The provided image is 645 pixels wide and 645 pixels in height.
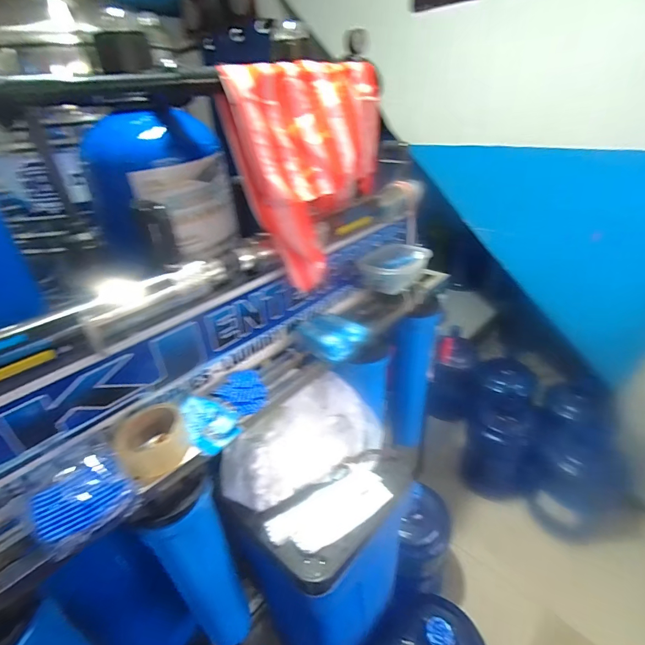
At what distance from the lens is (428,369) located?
1122mm

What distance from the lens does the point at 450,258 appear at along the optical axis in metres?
2.649

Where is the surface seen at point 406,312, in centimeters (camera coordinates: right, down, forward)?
(20.2, -2.4, 89.8)

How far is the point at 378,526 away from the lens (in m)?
0.712

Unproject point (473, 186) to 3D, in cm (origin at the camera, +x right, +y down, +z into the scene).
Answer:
(66.6, -60.3, 167.2)

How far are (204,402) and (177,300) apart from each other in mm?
174

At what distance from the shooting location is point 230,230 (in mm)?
728

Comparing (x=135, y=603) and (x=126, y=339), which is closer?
(x=126, y=339)

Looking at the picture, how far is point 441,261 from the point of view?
2717 millimetres

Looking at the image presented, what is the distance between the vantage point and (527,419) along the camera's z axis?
142.2 cm

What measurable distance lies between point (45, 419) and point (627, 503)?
5.808 ft

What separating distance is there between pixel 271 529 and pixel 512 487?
115.7 cm

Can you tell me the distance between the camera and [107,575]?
0.813 meters

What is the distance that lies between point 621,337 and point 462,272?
122.2 centimetres

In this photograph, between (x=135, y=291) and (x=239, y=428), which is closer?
(x=135, y=291)

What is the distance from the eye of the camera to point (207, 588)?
27.62 inches

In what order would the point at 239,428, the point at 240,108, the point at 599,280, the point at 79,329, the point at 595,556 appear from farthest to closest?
the point at 599,280 → the point at 595,556 → the point at 239,428 → the point at 240,108 → the point at 79,329

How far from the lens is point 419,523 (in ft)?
3.572

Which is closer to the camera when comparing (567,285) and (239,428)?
(239,428)

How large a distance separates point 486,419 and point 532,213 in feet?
2.999

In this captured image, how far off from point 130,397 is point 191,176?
14.90 inches

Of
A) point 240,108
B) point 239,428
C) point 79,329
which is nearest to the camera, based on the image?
point 79,329

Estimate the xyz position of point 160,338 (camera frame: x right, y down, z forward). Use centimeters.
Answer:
(-25.3, 2.5, 57.7)
